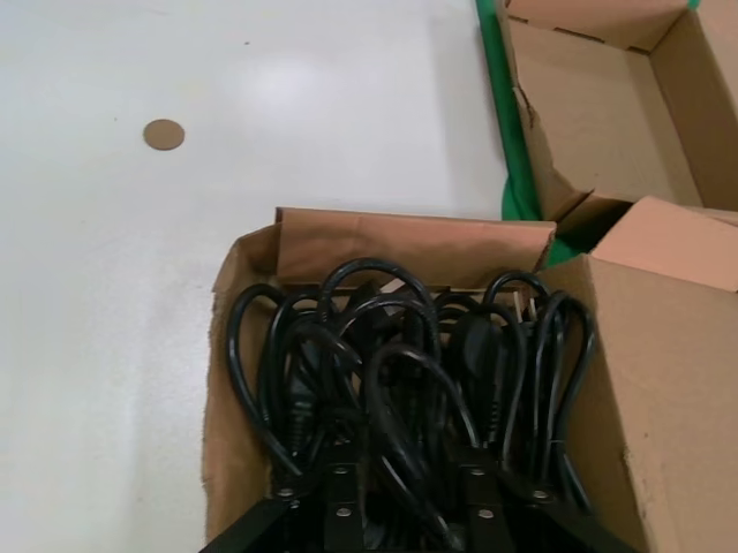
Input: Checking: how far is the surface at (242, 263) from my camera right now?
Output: 9.9 inches
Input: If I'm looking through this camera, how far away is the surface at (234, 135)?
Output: 12.6 inches
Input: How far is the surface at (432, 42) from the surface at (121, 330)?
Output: 13.7 inches
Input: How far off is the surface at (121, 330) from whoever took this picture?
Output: 10.1 inches
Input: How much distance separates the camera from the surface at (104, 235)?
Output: 10.8 inches
